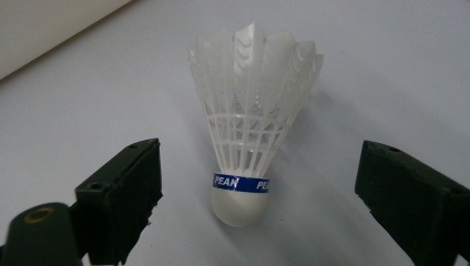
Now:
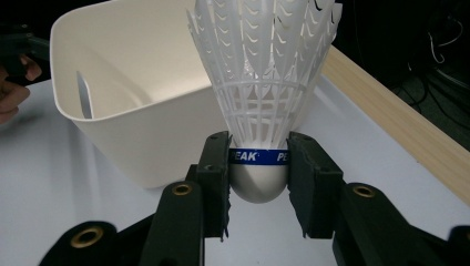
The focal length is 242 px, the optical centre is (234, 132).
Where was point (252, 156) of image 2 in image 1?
moved
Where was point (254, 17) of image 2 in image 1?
moved
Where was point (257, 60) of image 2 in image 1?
moved
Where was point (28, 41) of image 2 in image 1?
moved
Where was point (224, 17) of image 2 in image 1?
moved
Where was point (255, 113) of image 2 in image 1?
moved
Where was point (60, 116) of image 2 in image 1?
out of view
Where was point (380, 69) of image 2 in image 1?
out of view
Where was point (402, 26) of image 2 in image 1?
out of view
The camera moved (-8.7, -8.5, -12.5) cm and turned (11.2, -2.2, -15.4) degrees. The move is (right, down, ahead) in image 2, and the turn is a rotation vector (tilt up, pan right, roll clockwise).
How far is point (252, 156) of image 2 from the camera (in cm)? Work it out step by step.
In image 1: it moved, so can't triangulate
Depth ≈ 9.2 cm
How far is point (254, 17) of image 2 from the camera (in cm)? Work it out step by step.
In image 1: it moved, so can't triangulate
Depth ≈ 7.6 cm
